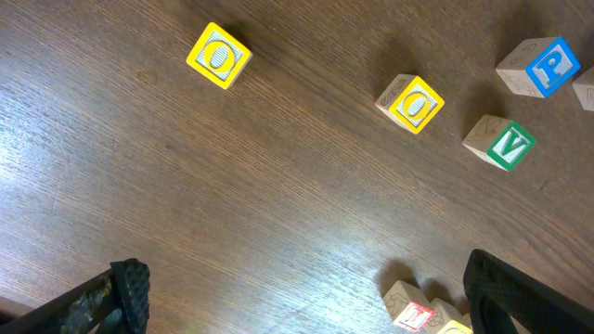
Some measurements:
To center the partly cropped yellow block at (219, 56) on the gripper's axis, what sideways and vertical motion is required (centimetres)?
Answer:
left 4.9 cm, up 5.2 cm
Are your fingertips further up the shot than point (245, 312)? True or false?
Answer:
true
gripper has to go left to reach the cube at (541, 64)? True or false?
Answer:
false
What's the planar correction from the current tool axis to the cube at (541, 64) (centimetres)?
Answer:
right 17.2 cm, up 4.5 cm
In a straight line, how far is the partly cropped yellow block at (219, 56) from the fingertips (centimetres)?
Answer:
15.0 cm
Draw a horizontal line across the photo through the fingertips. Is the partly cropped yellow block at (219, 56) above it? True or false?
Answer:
true
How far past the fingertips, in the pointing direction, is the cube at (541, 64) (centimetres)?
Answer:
15.0 cm
